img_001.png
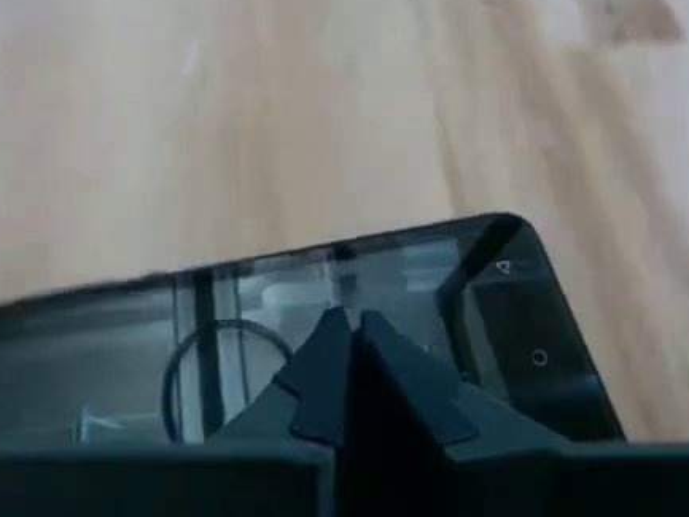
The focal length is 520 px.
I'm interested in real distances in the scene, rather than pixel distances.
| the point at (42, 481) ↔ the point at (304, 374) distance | 45 millimeters |
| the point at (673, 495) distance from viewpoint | 36 millimeters |
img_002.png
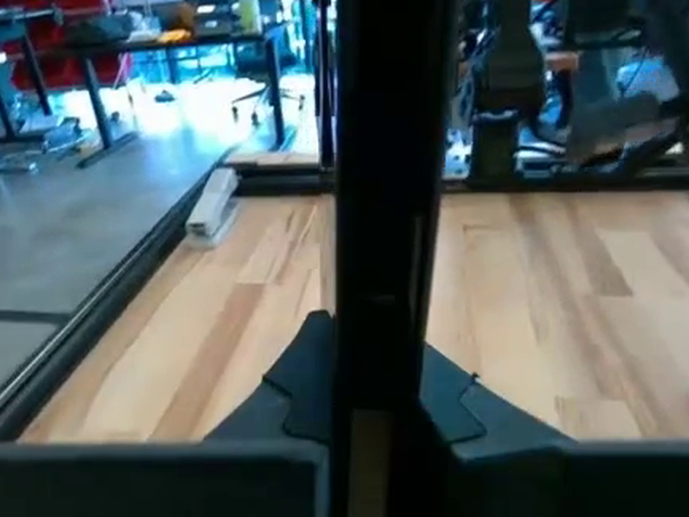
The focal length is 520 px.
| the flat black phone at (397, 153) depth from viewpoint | 58 millimeters |
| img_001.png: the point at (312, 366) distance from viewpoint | 79 millimeters |
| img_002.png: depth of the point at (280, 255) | 545 millimeters |
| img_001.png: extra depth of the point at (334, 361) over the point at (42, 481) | 49 millimeters |
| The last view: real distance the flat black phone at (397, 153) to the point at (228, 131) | 4239 millimeters |
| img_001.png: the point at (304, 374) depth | 76 millimeters |
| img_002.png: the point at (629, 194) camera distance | 605 millimeters |
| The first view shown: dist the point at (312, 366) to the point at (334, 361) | 4 millimeters |
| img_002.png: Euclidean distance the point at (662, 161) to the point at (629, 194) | 66 millimeters |
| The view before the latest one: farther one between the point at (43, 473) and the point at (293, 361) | The point at (293, 361) |
